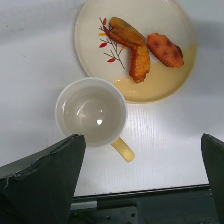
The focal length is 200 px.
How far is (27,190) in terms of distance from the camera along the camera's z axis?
84 millimetres

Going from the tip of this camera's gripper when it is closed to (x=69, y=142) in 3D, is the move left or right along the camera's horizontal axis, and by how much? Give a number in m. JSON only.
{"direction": "left", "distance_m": 0.047}

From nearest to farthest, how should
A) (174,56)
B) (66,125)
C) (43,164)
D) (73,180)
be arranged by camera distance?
(43,164)
(73,180)
(66,125)
(174,56)

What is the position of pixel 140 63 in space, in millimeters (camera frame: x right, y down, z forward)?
(45, -76, 317)

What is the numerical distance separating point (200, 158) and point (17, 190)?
33.8 cm

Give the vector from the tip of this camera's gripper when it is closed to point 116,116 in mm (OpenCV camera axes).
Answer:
(-15, -16, 118)

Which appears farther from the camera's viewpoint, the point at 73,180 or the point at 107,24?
the point at 107,24

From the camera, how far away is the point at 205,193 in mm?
346

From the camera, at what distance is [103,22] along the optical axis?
336 mm

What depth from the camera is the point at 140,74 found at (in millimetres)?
317

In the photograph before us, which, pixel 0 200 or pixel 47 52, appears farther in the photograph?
pixel 47 52

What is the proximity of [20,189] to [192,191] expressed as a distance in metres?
0.34

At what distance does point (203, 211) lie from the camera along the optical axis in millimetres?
343

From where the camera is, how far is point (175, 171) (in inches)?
13.48

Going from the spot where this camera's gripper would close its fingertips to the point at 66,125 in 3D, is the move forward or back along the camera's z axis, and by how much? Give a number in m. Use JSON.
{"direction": "forward", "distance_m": 0.093}

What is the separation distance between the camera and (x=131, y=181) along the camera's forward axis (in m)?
0.34

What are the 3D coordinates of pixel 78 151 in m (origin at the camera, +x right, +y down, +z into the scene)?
(-0.022, 0.027, 0.141)

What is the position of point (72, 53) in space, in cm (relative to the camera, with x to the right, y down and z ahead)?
(-6.2, -9.3, 33.7)

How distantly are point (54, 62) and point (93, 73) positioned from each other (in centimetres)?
6.4

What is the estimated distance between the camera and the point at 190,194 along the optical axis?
343mm

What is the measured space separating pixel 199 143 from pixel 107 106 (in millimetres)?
184

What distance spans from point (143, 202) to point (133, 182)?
0.04 meters

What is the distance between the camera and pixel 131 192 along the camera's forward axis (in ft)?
1.10

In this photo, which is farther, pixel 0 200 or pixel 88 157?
pixel 88 157

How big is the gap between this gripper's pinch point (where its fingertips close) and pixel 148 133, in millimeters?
199

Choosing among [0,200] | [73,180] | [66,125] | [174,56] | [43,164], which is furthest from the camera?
[174,56]

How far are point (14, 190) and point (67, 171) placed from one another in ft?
0.15
